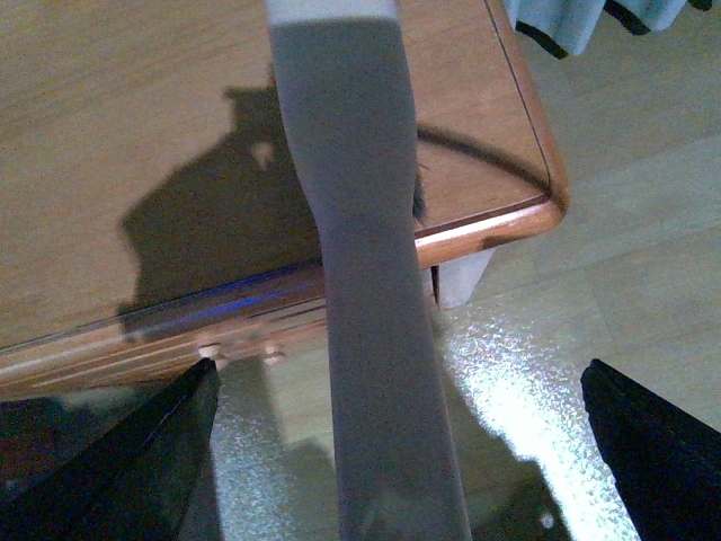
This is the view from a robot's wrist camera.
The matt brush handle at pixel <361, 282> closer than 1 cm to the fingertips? No
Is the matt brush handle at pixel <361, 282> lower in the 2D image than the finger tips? No
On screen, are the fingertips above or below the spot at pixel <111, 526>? Above
